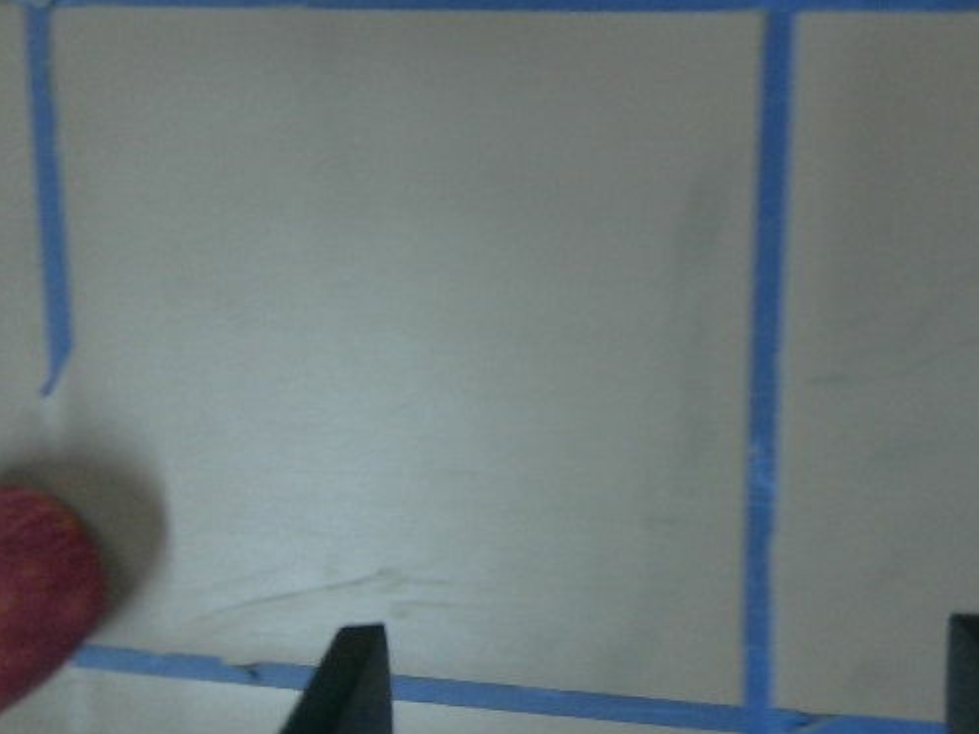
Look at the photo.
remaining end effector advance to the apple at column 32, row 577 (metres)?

0.139 m

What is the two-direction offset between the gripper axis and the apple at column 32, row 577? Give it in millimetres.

Left by 200 mm and down by 47 mm

